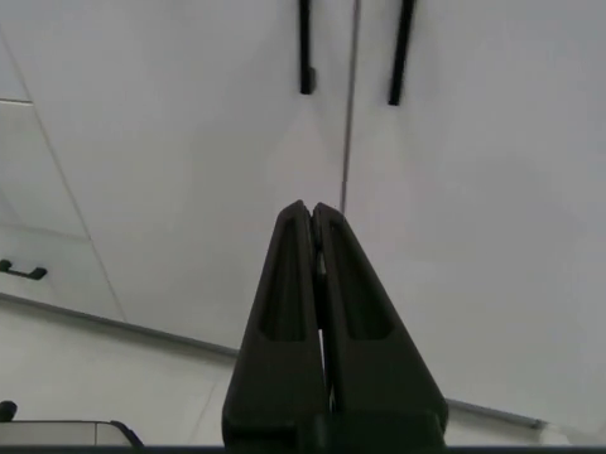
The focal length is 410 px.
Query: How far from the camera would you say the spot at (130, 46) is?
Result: 406 mm
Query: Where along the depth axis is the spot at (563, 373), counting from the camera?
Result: 543 mm
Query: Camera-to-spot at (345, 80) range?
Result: 375 mm
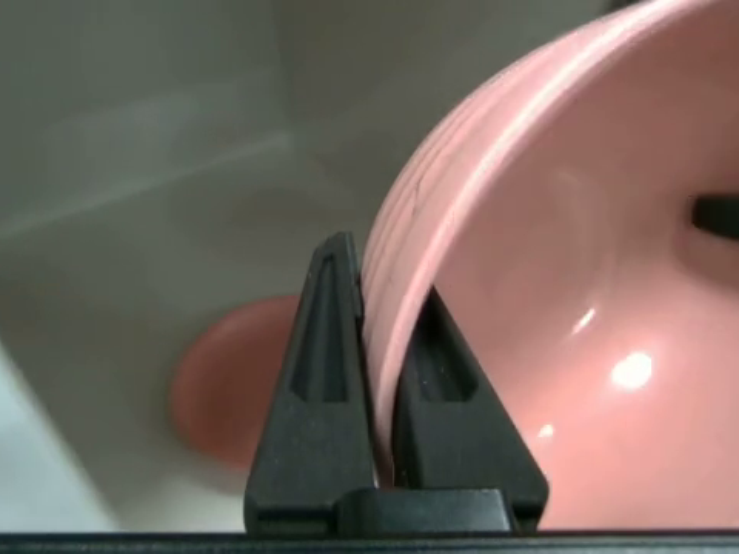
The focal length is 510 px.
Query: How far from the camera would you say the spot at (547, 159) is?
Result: 138 mm
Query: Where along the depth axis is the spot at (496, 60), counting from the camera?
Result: 391 mm
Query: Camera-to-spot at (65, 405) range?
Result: 377 mm
